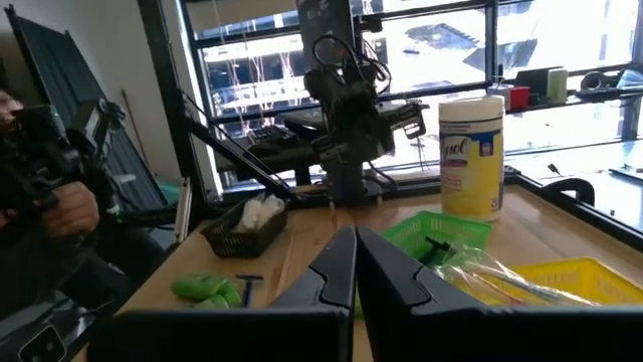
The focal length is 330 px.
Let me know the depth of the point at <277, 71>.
~3.402 m.

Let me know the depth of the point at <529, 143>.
~3.258 m.

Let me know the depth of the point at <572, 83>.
~2.375 m.

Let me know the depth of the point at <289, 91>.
~3.432 m.

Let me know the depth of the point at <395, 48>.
~3.439 m.

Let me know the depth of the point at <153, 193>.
~3.046 m.

